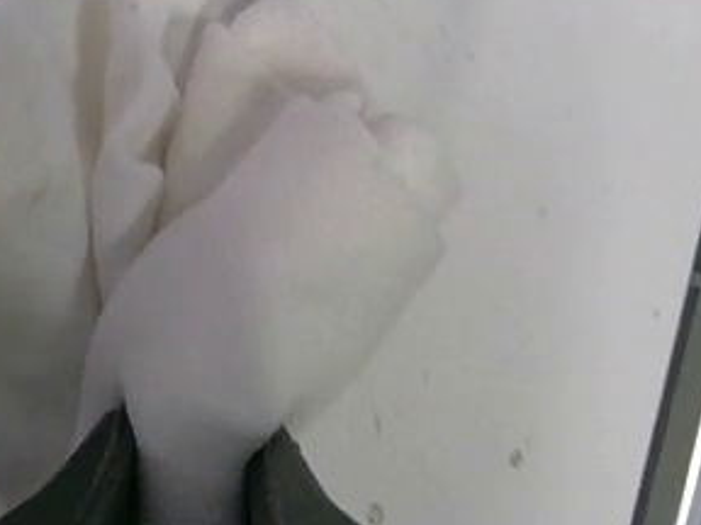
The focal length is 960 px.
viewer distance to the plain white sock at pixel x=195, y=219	13.1 centimeters
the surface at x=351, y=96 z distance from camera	15.5 centimeters
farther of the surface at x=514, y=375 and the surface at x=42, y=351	the surface at x=514, y=375
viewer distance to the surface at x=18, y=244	13.4 centimeters
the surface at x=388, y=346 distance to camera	18.9 centimeters
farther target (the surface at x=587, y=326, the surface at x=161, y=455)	the surface at x=587, y=326
